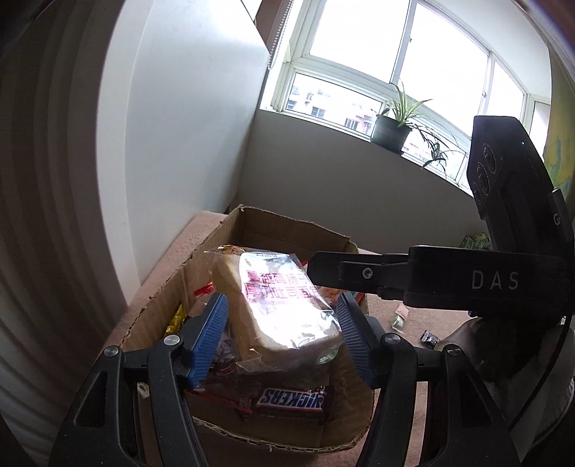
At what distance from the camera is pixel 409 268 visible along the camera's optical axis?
0.066 meters

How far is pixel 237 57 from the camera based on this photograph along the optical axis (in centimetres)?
30.5

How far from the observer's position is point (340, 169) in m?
0.743

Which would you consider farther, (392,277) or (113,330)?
(113,330)

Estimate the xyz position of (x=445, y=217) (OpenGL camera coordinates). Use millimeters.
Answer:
(738, 97, -811)

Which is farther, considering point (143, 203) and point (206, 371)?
point (143, 203)

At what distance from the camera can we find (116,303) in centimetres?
18.3

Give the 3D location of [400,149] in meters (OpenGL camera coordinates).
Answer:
(0.446, 0.340, -0.714)

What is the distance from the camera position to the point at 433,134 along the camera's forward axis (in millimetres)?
579

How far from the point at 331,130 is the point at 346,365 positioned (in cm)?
70.8

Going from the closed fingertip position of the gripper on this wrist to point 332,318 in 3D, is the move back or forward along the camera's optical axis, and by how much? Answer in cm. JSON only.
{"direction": "forward", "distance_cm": 3.3}

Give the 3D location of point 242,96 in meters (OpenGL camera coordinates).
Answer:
(-0.099, 0.339, -0.444)

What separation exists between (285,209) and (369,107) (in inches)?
42.37

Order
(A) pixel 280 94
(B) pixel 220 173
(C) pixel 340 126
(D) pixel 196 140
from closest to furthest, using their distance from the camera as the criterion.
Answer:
(D) pixel 196 140, (B) pixel 220 173, (A) pixel 280 94, (C) pixel 340 126

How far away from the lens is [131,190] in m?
0.171

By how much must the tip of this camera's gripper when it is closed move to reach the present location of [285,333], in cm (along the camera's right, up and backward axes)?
(0.1, -2.8, -0.7)

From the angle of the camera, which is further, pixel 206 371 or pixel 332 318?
pixel 332 318

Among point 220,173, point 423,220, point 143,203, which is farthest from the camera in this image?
point 423,220

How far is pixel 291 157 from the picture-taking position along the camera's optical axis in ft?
2.399

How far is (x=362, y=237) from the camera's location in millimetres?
881

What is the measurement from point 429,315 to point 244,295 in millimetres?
317

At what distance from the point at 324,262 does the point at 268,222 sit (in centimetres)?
19.7

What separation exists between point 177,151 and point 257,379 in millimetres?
271

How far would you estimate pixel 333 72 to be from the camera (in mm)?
1116

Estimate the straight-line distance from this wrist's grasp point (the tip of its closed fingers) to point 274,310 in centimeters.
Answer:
2.8

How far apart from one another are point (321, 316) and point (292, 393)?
2.64 inches

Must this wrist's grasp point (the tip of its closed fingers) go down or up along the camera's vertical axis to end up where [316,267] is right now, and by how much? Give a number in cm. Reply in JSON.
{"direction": "up", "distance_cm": 1.9}
